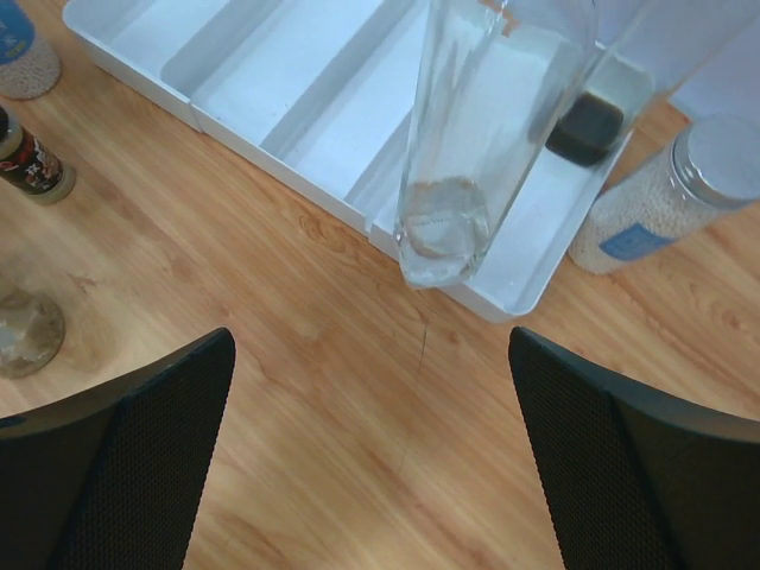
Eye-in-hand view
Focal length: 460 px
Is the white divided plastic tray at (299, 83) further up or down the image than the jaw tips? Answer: up
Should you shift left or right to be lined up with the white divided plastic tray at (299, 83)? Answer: left
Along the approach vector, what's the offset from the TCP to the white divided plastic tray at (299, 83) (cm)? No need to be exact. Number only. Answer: 32
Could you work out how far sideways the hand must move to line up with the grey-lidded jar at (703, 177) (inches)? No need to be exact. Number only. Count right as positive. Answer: 7
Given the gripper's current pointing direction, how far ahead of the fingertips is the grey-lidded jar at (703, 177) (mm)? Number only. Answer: 132
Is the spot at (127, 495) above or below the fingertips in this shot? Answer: below
